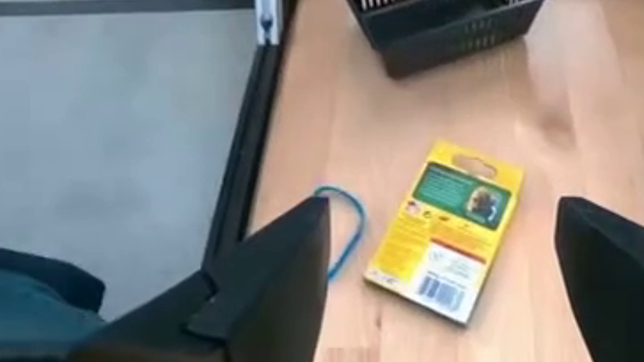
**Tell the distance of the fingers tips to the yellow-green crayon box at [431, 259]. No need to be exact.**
roughly 11 inches

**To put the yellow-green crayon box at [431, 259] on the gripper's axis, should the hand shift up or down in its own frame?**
down

